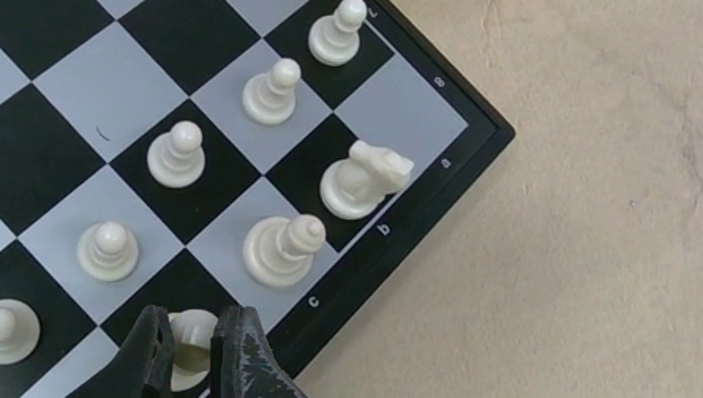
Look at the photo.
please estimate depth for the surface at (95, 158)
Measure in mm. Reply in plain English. The surface at (95, 158) sits 179 mm from the camera.
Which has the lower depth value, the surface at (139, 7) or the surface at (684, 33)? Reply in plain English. Weighing the surface at (139, 7) against the surface at (684, 33) for camera distance, the nearer is the surface at (139, 7).
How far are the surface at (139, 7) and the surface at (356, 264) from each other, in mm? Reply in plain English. Going straight from the surface at (139, 7) to the surface at (356, 264) covers 100 mm.
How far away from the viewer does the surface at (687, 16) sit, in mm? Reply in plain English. The camera is separated from the surface at (687, 16) by 304 mm.
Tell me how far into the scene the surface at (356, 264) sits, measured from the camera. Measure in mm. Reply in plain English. The camera sees the surface at (356, 264) at a depth of 200 mm.
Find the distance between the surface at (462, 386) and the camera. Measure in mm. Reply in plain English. The range from the camera to the surface at (462, 386) is 220 mm.
